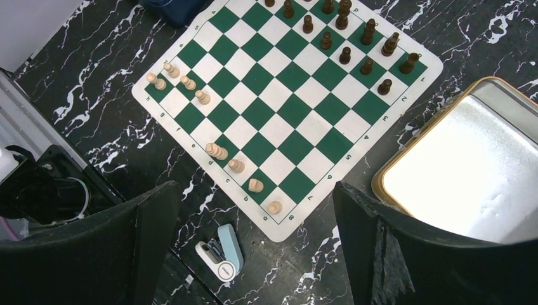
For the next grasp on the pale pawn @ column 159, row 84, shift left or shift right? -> left
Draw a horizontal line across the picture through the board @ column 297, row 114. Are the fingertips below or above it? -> below
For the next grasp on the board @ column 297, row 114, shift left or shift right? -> right
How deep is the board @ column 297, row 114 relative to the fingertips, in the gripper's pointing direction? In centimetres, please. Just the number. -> 21
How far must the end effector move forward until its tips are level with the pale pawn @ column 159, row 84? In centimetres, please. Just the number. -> 28
